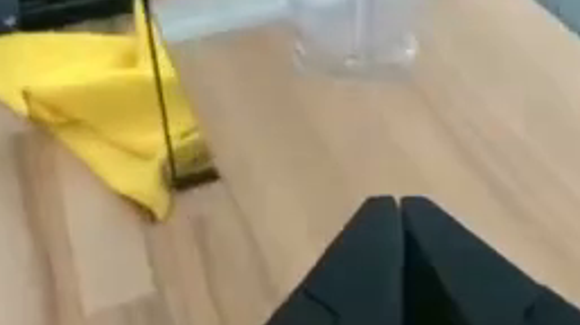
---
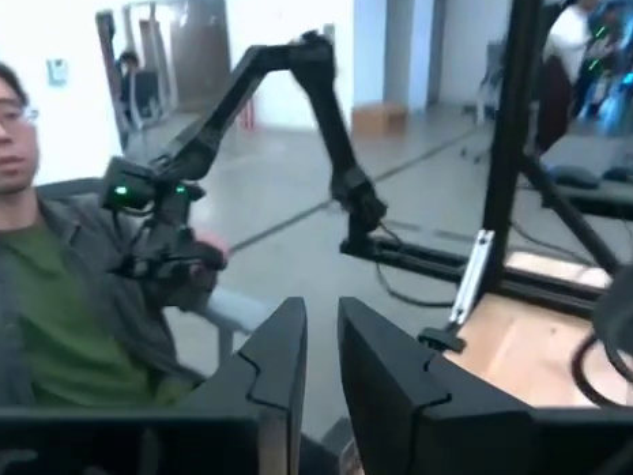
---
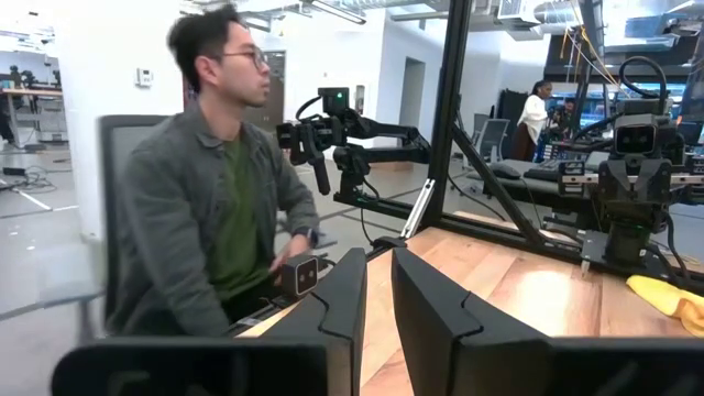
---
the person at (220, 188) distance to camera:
70.8 centimetres
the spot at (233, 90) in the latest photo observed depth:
73.4 centimetres
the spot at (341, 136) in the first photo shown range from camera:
31.3 centimetres
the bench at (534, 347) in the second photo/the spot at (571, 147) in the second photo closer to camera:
the bench at (534, 347) in the second photo
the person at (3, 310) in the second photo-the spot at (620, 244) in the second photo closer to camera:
the person at (3, 310) in the second photo
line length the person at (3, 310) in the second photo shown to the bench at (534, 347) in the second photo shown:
76.5 centimetres
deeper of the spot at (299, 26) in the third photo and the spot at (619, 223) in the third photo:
the spot at (299, 26) in the third photo
